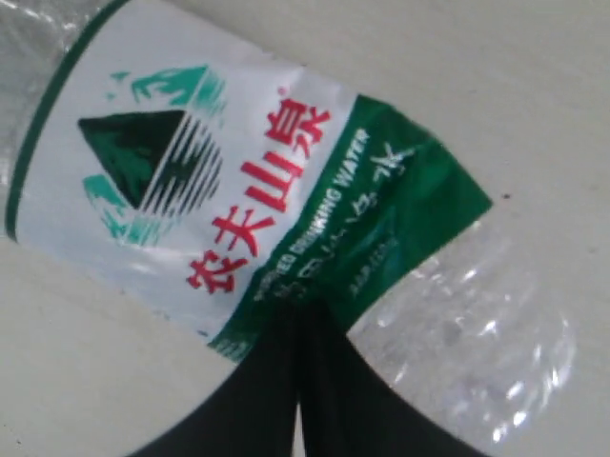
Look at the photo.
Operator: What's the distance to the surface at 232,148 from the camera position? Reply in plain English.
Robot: The surface at 232,148 has a depth from the camera of 0.092 metres.
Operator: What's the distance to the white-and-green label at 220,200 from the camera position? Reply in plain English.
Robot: The white-and-green label at 220,200 has a depth from the camera of 0.093 metres.
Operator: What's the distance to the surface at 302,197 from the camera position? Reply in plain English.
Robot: The surface at 302,197 has a depth from the camera of 0.093 metres.
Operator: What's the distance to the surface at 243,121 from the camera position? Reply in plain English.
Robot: The surface at 243,121 has a depth from the camera of 0.092 metres.
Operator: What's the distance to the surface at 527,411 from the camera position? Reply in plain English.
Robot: The surface at 527,411 has a depth from the camera of 0.128 metres.
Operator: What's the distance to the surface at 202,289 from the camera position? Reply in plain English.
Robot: The surface at 202,289 has a depth from the camera of 0.098 metres.
